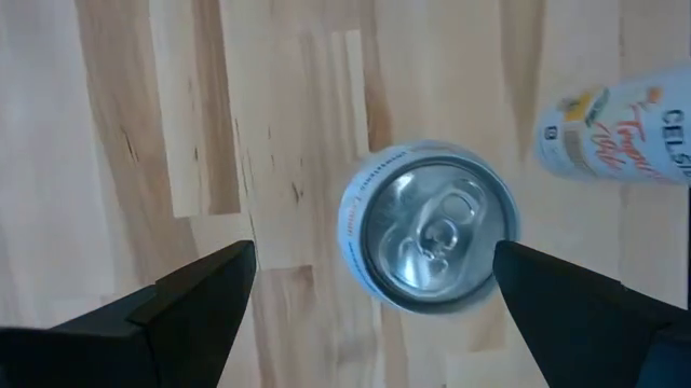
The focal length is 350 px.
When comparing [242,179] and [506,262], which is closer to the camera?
[506,262]

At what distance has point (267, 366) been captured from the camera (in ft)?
0.800

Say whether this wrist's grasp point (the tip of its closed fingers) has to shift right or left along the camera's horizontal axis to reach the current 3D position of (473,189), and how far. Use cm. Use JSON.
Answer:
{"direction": "right", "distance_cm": 3.2}

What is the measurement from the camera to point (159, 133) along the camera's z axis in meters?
0.224

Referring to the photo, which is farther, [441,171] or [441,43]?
[441,43]

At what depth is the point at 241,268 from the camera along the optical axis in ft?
0.311

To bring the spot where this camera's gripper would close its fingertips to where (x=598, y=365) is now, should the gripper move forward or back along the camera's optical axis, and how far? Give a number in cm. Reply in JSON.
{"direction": "back", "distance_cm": 4.0}

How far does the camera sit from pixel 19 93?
0.711ft

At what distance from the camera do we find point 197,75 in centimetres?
22.3

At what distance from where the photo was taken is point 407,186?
116 millimetres

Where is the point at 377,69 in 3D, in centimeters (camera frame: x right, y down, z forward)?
(1.9, -8.4, 22.9)

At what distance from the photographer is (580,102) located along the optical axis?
19.7 cm

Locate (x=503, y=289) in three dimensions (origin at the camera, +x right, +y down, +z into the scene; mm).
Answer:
(46, 27, 102)

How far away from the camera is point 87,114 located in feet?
0.723

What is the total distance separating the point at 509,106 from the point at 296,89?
144mm

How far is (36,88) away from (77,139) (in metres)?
0.038

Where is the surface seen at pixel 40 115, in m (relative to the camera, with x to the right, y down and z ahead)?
(-0.194, -0.051, 0.219)

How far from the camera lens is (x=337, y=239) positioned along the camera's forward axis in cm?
23.8

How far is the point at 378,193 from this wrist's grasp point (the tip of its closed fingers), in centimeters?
2.1

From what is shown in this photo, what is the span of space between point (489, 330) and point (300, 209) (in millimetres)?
162

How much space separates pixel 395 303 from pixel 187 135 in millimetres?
179

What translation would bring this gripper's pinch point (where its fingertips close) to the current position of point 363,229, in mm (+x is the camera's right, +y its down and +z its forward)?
(-5, -8, 6)

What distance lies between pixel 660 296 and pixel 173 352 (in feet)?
1.088

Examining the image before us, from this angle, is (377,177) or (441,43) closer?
(377,177)

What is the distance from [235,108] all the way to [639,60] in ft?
0.910
